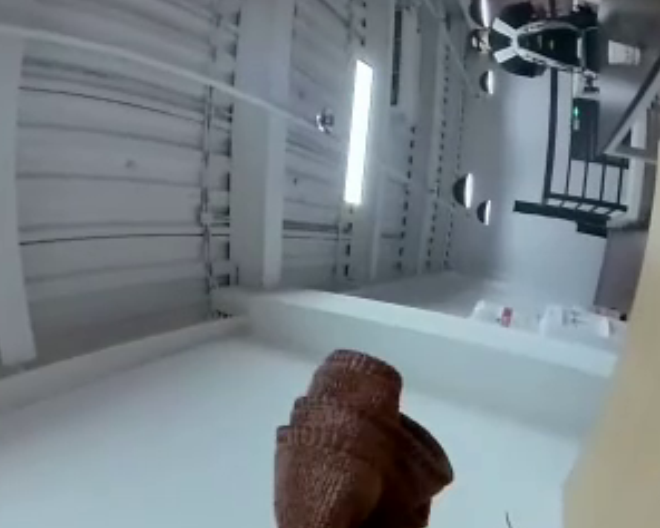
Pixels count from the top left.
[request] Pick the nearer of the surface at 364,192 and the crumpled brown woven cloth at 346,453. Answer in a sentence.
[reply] Pretty sure it's the crumpled brown woven cloth at 346,453.
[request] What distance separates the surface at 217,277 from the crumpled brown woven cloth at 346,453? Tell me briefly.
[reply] Around 8.3 ft, point to point.
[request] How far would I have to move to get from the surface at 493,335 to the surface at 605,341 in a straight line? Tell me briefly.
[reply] Somewhere around 2.6 ft.
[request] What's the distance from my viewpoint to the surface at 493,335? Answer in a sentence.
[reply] That's 5.1 ft.
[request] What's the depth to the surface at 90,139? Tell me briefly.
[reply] Looks like 5.4 ft.
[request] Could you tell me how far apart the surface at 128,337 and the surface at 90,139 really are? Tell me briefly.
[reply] ~3.8 ft
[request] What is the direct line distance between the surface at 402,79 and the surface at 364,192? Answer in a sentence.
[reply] It comes to 5.0 ft.
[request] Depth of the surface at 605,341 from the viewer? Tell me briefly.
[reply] Looks like 5.3 ft.
